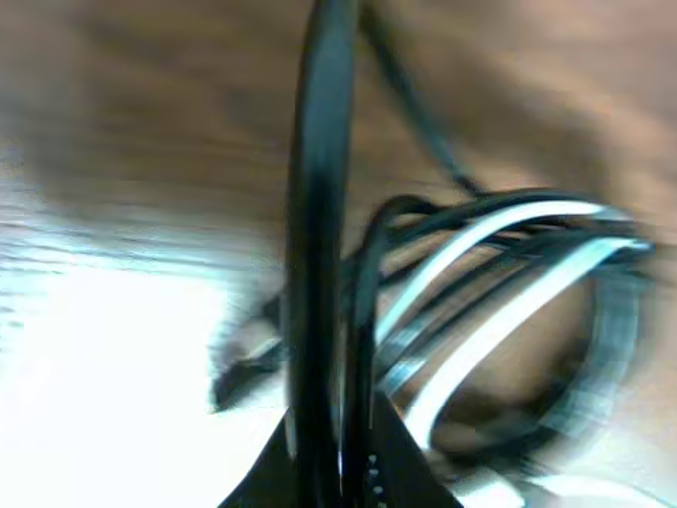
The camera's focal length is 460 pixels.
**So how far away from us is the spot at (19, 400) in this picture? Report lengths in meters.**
~0.113 m

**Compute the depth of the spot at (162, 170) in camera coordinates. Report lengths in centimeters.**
~10.5 cm

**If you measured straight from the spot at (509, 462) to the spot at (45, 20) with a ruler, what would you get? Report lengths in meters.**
~0.206 m

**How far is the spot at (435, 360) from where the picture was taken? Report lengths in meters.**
~0.151 m

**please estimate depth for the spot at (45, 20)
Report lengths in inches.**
~3.5 in

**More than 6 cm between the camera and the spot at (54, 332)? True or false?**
true

